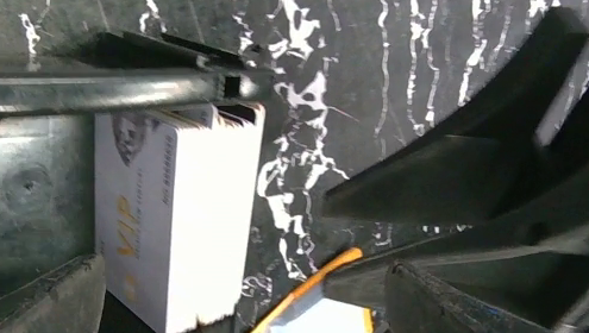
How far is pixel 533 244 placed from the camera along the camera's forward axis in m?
0.168

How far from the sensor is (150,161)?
179mm

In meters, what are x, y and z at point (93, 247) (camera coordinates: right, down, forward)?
(-0.090, 0.036, 0.221)

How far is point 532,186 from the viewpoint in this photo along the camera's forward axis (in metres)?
0.212

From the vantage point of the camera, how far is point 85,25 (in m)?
0.190

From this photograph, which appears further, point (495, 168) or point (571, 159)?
point (495, 168)

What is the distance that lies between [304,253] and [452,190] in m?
0.132

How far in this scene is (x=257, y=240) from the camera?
0.297 m

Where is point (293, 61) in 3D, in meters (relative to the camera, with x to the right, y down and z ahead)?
(-0.001, -0.053, 0.269)

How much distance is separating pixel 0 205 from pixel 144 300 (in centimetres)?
6.6

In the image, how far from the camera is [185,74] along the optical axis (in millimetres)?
139

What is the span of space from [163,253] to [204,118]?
2.04 inches

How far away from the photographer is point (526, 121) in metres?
0.202

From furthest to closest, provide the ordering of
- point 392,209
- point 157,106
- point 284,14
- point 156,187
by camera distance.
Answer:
point 284,14
point 392,209
point 156,187
point 157,106

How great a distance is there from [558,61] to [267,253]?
0.183 metres

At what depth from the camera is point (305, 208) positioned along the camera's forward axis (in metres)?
0.317

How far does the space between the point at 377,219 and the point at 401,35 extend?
0.138 m

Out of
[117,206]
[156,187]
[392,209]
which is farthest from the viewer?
[392,209]

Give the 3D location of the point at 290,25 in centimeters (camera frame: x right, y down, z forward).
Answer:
(-0.3, -6.9, 26.0)

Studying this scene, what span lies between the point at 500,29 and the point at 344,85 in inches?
6.60

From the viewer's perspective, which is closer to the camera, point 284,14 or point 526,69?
point 526,69

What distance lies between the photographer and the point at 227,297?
0.211 meters

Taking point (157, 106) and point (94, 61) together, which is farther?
point (94, 61)
